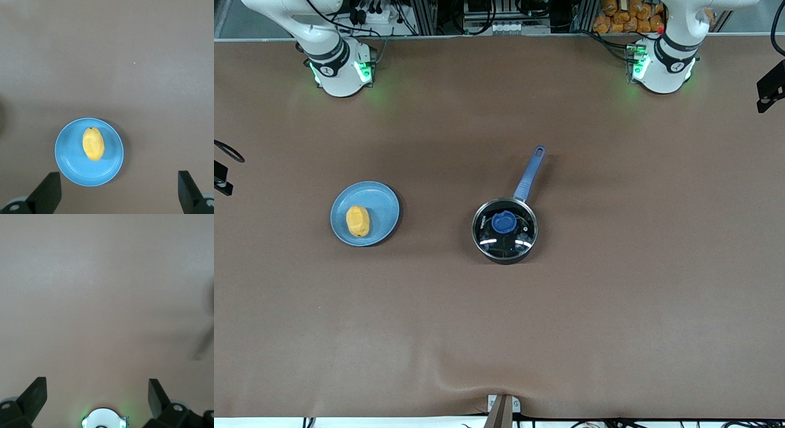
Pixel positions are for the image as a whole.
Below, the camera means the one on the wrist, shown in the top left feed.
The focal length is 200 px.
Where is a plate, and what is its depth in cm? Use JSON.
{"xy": [69, 158], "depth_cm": 57.8}
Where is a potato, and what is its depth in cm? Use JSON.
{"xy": [93, 144], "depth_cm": 51.6}
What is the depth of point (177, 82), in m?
0.560
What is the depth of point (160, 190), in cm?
57.6
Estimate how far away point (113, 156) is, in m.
0.570
